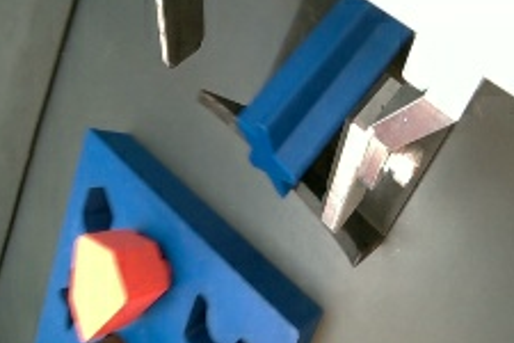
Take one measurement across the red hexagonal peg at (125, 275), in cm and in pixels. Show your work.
Real size ~ 6.9 cm
Opposite edges: (70, 292), (167, 264)
Apparent size = sqrt((167 - 70)**2 + (292 - 264)**2) = 101 px
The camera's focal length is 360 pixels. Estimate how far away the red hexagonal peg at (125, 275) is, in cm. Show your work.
Depth = focal length * real size / apparent size = 360 * 6.9 / 101 = 24.6 cm
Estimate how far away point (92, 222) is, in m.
0.34
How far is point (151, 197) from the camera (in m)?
0.28
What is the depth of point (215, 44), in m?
0.31
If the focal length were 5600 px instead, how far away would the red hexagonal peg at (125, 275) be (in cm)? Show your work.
Depth = focal length * real size / apparent size = 5600 * 6.9 / 101 = 382.6 cm
